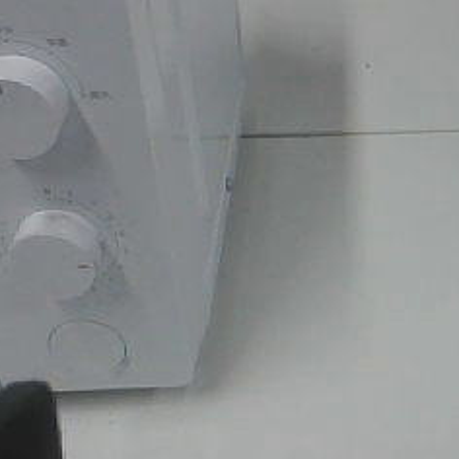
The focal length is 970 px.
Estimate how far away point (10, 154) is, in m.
0.374
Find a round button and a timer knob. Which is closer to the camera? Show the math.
Round button: pixel (88, 347), depth ≈ 45.5 cm
Timer knob: pixel (14, 104), depth ≈ 36.1 cm
Comparison: 36.1 < 45.5
Answer: timer knob
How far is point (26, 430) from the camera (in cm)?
10.5
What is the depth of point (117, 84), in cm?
37.4
